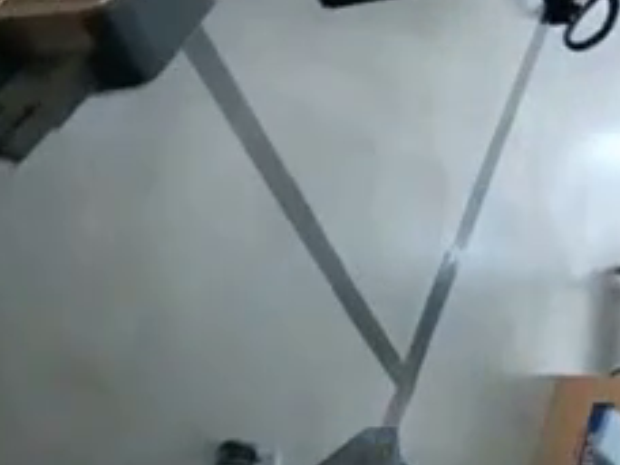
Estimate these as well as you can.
Operator: which is deeper pixel (382, 169) or pixel (262, 458)
Robot: pixel (382, 169)
Operator: Checking: how far is pixel (599, 251) from my camera right now? Round it.
Robot: about 3.6 m
Operator: How much farther than pixel (373, 50) is pixel (479, 72) from the camera? Round it.
Robot: about 0.5 m
Operator: From the camera, how far is pixel (450, 319)? Round it.
Robot: about 2.4 m
